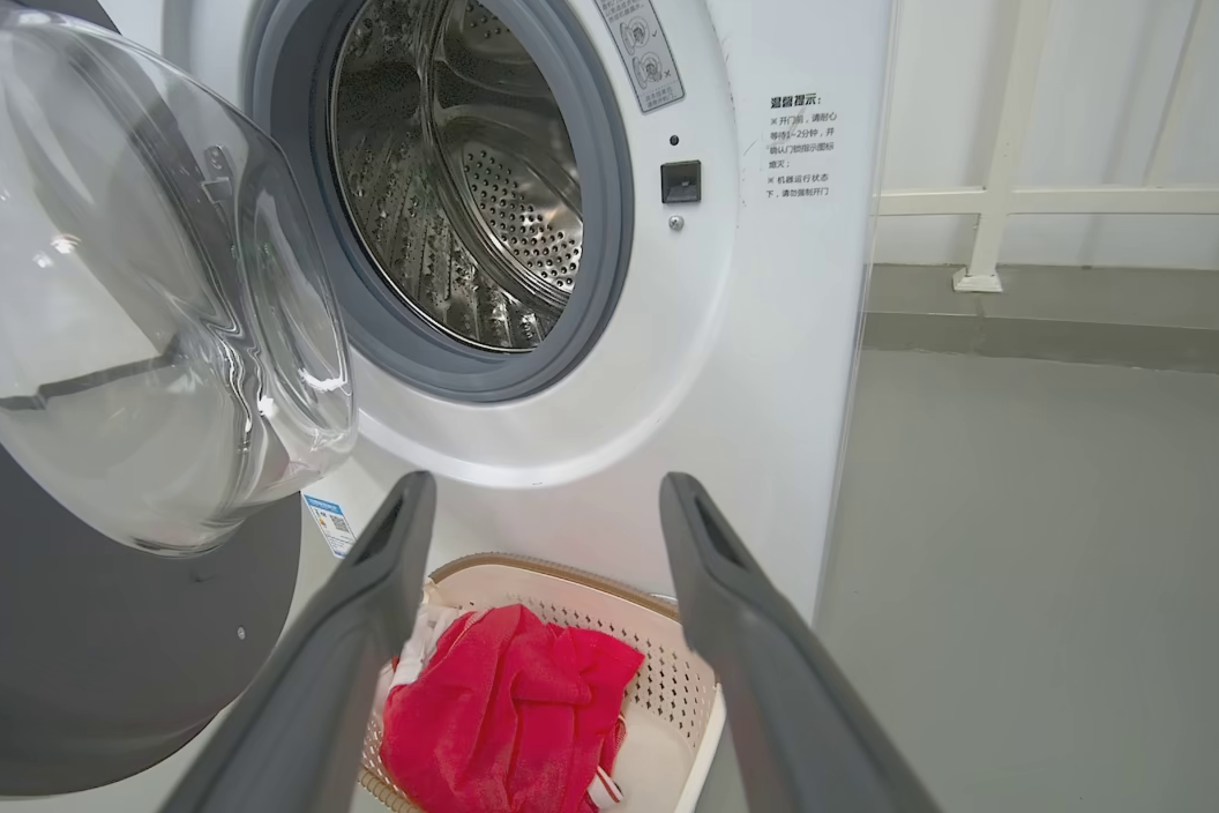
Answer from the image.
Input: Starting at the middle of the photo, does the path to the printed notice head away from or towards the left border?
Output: Away from.
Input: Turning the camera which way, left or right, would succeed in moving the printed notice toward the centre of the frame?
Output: Right.
